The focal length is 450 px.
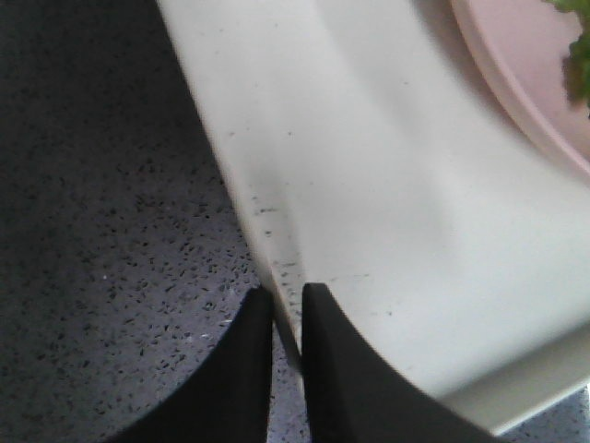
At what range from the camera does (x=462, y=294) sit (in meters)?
0.169

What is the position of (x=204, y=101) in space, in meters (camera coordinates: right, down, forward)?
(-0.026, -0.034, 0.153)

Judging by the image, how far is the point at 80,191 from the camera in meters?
0.182

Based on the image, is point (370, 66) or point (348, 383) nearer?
point (348, 383)

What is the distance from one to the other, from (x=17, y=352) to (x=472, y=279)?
174 millimetres

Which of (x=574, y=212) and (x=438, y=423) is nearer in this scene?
(x=438, y=423)

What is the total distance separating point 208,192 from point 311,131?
5.8cm

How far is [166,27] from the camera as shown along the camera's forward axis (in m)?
0.193

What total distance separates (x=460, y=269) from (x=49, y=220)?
0.158 meters

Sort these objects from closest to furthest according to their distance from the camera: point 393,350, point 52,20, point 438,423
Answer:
point 438,423 → point 393,350 → point 52,20

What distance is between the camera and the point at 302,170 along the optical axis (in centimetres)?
15.7

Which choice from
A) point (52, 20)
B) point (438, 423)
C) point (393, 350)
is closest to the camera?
point (438, 423)

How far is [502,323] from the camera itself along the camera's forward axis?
172 millimetres

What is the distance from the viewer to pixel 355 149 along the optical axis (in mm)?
161

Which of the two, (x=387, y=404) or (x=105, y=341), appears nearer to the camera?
(x=387, y=404)

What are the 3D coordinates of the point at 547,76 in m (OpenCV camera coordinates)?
(0.100, -0.047, 0.173)

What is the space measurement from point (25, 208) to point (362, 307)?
133 mm

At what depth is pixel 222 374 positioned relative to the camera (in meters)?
0.076

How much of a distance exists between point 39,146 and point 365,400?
0.535 ft

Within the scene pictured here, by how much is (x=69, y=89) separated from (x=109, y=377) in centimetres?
11.6

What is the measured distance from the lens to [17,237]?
0.579 feet

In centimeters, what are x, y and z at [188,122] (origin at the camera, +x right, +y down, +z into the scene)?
(-4.0, -3.4, 19.3)

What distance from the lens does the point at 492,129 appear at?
0.568ft
